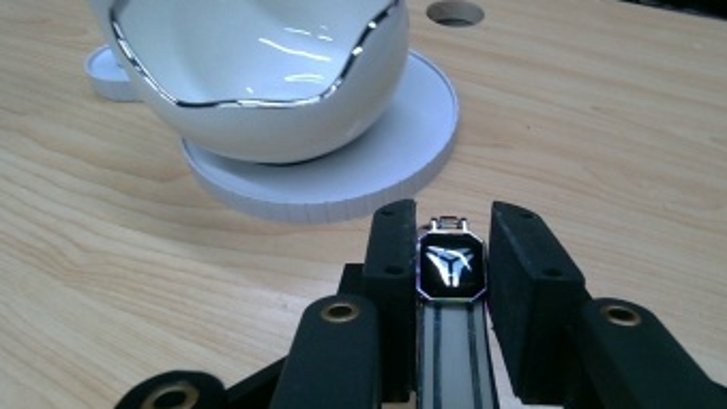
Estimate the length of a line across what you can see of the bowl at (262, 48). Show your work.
True span ≈ 12.0 cm
Edge pixels: (125, 65), (404, 65)
Apparent span = 404 - 125 = 279 px
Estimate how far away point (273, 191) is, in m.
0.239
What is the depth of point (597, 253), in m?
0.236
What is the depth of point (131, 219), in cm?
24.4
